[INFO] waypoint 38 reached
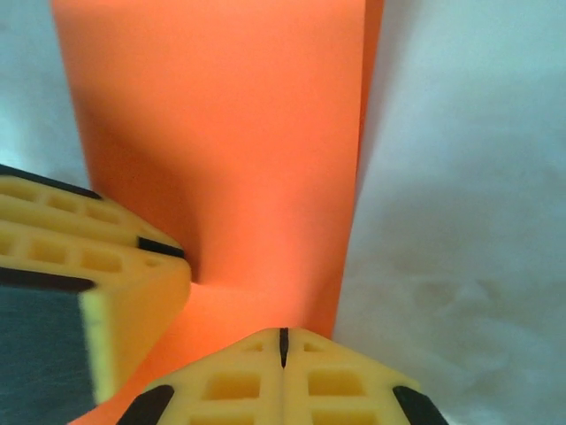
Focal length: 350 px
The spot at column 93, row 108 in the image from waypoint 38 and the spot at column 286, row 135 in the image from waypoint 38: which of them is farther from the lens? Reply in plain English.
Probably the spot at column 93, row 108 in the image from waypoint 38.
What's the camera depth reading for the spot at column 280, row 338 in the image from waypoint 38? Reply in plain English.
Its depth is about 8.4 centimetres.
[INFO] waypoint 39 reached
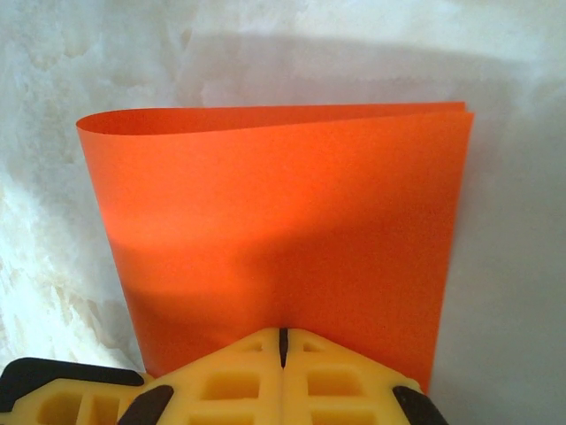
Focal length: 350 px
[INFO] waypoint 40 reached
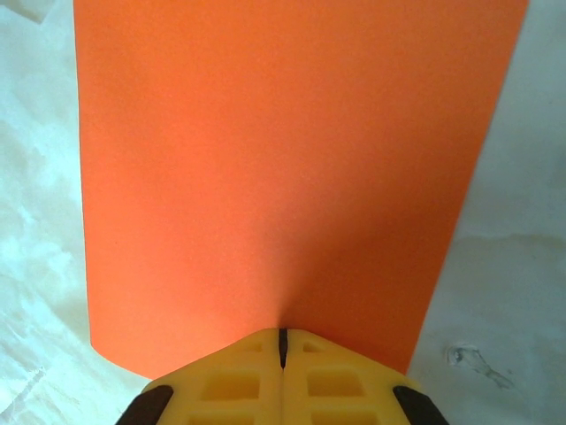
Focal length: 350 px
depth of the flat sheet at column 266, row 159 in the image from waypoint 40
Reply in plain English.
7.9 centimetres from the camera.
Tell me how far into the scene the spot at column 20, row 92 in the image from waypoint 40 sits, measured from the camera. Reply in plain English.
Roughly 10.7 centimetres.
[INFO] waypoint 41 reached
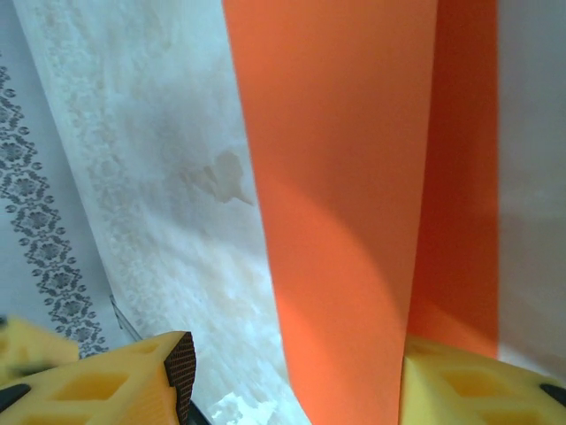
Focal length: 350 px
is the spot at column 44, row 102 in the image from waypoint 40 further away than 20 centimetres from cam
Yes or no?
No
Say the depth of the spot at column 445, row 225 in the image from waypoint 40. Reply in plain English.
It's 6.8 centimetres away.
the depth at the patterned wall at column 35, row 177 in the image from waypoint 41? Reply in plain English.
Looks like 58.3 centimetres.
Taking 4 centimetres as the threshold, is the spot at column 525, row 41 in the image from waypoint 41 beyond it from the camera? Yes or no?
Yes
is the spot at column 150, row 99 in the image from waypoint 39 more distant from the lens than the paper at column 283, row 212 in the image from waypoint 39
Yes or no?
Yes
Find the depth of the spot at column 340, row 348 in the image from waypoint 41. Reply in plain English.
14.4 centimetres, roughly.
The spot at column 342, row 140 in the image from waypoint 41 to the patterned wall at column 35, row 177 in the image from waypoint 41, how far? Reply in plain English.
Looks like 64.6 centimetres.
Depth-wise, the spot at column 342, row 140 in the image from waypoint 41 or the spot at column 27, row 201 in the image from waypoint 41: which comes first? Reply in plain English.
The nearer one is the spot at column 342, row 140 in the image from waypoint 41.
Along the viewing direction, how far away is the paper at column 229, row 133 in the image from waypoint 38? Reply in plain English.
Roughly 10.0 centimetres from the viewpoint.
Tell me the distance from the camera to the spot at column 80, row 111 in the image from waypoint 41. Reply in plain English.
Looks like 39.0 centimetres.
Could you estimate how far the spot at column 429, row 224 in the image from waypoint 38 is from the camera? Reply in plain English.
Roughly 8.0 centimetres from the viewpoint.
